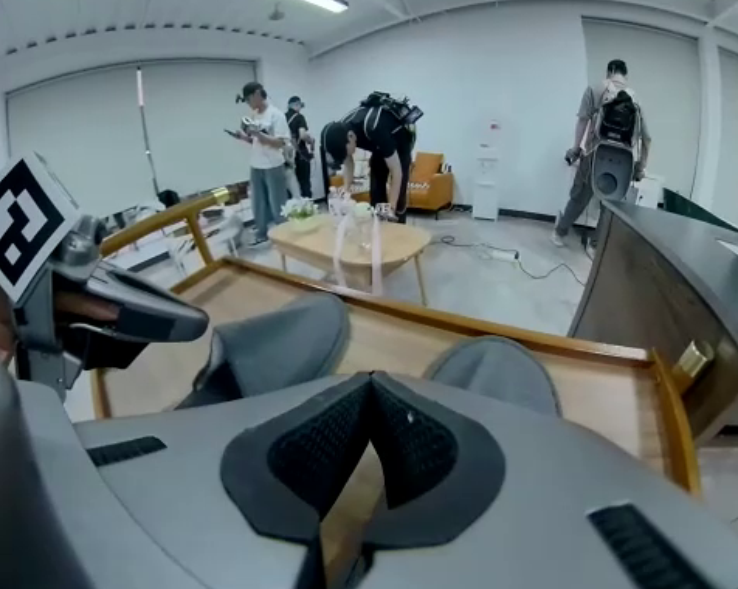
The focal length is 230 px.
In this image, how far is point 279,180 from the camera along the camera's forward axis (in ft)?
6.679

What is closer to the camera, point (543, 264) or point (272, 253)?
point (543, 264)

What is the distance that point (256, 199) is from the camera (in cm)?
214.2

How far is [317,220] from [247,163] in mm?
2800

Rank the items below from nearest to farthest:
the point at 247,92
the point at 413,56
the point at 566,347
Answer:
the point at 566,347 < the point at 247,92 < the point at 413,56

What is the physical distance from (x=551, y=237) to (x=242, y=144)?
13.666 ft

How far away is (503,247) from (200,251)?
2128 mm

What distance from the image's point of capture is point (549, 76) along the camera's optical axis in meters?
1.445

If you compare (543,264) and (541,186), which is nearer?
(543,264)

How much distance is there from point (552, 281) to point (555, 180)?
158.3cm

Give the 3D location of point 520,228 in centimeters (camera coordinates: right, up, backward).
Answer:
(162.4, 66.8, -218.8)

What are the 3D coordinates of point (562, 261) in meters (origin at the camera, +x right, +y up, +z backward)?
(1.546, 0.223, -1.554)

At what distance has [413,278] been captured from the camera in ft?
5.245

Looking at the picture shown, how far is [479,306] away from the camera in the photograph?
128.0 cm

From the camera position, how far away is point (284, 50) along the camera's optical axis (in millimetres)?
2372

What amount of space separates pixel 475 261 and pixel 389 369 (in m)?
1.740

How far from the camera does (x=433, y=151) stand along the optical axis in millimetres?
2682

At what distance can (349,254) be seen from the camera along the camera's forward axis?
931mm

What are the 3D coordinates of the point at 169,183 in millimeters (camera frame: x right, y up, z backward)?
(-2628, 1359, -2309)

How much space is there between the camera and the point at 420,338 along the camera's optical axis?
0.223 meters

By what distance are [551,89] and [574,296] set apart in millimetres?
2273

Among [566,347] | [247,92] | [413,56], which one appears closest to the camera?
[566,347]
